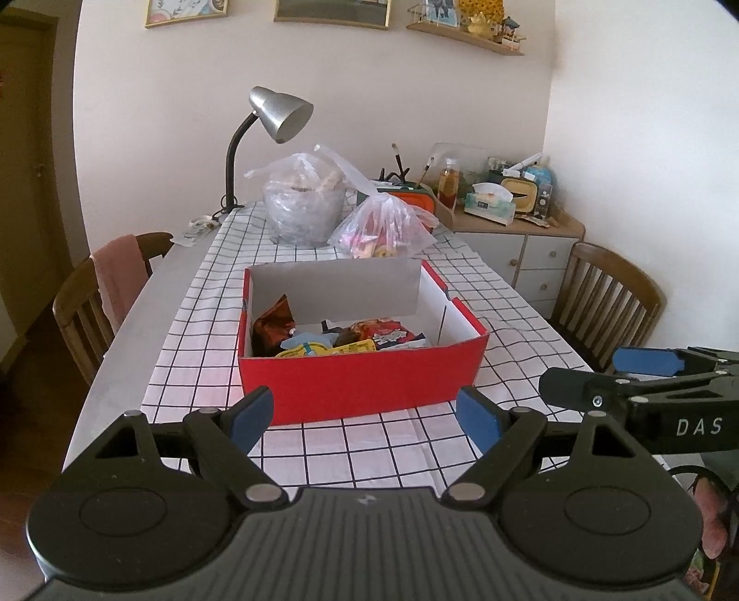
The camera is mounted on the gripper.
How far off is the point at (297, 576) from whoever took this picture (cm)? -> ~3.9 cm
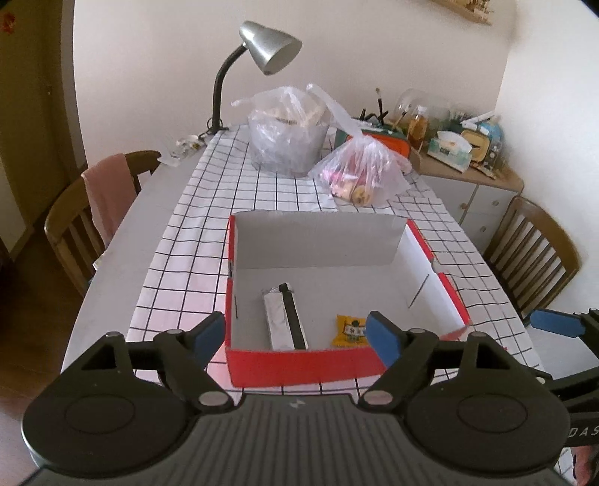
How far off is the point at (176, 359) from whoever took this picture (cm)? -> ~7.6 cm
